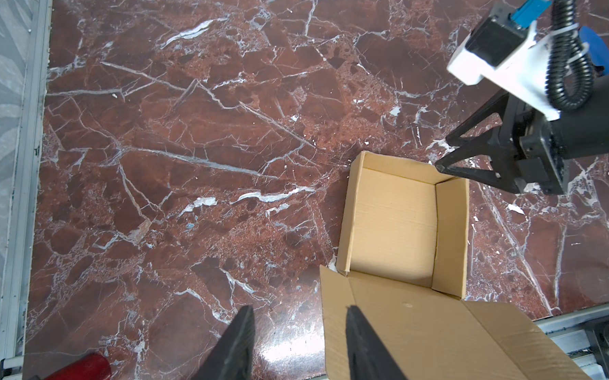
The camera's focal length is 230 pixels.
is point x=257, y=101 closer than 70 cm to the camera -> Yes.
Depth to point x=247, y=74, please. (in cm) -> Around 38.3 cm.
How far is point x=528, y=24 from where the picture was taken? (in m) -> Around 0.173 m.
